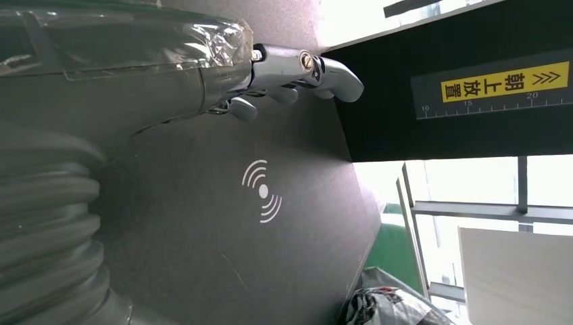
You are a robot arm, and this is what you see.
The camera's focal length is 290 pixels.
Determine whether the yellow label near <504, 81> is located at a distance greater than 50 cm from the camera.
no
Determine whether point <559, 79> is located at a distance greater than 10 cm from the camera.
yes
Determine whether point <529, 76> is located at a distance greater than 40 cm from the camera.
no
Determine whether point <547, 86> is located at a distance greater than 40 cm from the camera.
no
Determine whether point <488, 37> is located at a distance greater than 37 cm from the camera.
no
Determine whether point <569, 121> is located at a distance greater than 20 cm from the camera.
yes
